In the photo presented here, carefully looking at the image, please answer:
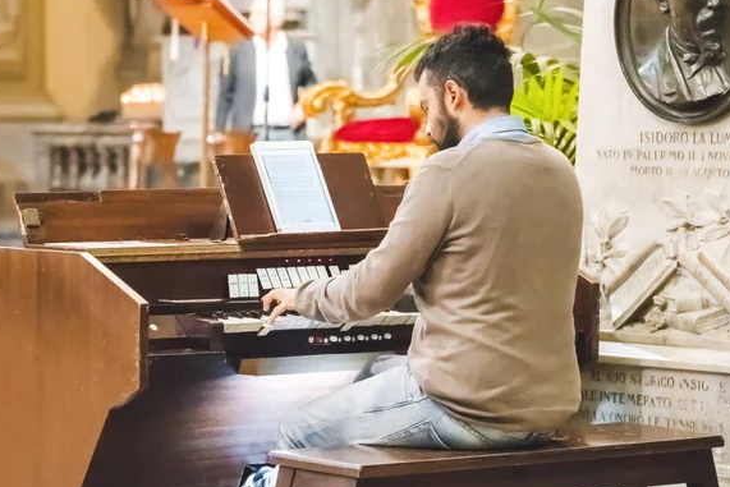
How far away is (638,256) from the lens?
681 cm

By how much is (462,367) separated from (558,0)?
547cm

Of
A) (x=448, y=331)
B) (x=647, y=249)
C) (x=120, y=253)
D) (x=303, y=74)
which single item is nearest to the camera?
(x=448, y=331)

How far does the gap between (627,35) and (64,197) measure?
6.61 feet

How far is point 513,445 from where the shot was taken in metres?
4.96

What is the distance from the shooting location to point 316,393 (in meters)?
6.84

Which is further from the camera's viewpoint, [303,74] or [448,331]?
[303,74]

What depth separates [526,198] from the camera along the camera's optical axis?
4768mm

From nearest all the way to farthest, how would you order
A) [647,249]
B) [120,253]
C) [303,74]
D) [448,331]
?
[448,331] → [120,253] → [647,249] → [303,74]

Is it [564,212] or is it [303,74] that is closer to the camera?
[564,212]

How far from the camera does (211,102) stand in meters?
13.3

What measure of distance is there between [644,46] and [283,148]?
134cm

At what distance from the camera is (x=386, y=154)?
34.0 feet

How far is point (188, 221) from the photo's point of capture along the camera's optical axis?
6336 millimetres

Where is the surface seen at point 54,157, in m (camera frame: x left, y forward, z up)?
(2.07, 13.96, 0.57)

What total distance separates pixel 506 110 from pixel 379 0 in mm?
7165

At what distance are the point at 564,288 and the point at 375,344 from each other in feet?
3.43

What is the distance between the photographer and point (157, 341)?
5.42 metres

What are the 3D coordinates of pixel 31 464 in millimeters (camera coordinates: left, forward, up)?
(910, 5722, -603)

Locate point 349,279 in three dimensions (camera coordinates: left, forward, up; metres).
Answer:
(0.04, 4.91, -0.08)

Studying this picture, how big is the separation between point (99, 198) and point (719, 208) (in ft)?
6.41

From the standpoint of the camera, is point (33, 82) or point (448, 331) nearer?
point (448, 331)

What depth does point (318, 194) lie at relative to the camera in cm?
631
